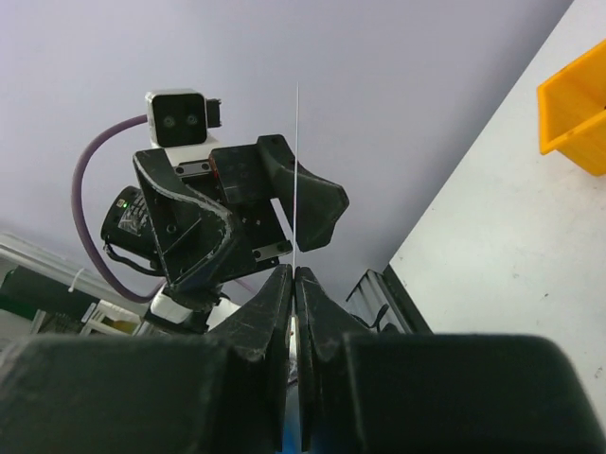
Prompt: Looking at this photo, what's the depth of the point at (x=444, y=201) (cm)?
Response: about 68.1 centimetres

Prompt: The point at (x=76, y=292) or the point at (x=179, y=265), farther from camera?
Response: the point at (x=76, y=292)

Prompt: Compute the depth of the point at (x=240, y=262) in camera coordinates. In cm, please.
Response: about 25.8 centimetres

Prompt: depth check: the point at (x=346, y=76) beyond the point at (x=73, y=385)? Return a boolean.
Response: true

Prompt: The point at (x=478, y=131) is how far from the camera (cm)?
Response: about 73.4 centimetres

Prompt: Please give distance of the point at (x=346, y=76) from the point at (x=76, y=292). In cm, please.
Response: about 72.6 centimetres

